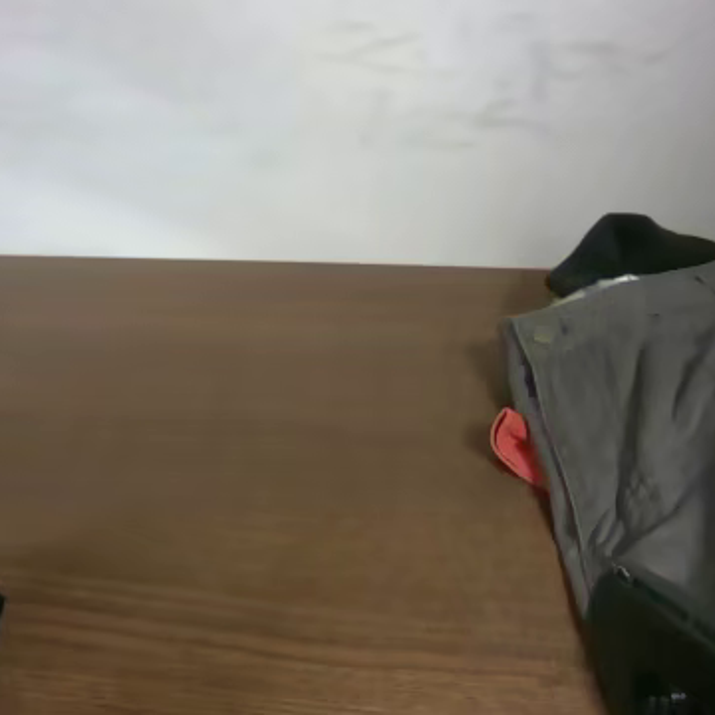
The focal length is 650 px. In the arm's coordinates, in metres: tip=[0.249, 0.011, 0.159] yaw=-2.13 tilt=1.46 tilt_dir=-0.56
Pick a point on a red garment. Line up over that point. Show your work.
Red garment: at (517, 447)
Where the gripper would land: below the image
Gap right in the image ≈ 0.127 m
Gap up in the image ≈ 0.227 m
Image right, in the arm's axes = (cos(yaw), sin(yaw)) = (cos(-2.13), sin(-2.13)) = (-0.531, -0.848)
Image up, in the arm's axes = (-sin(yaw), cos(yaw)) = (0.848, -0.531)
Move = gap right * image right + gap up * image up = 0.127 * (-0.531, -0.848) + 0.227 * (0.848, -0.531) = (0.125, -0.228) m
New position = tip + move = (0.249, 0.011) + (0.125, -0.228) = (0.374, -0.217) m
Length of the move = sqrt(0.125^2 + (-0.228)^2) = 0.260 m
Lined up already (within 0.02 m)? 0.260 >= 0.02, so no
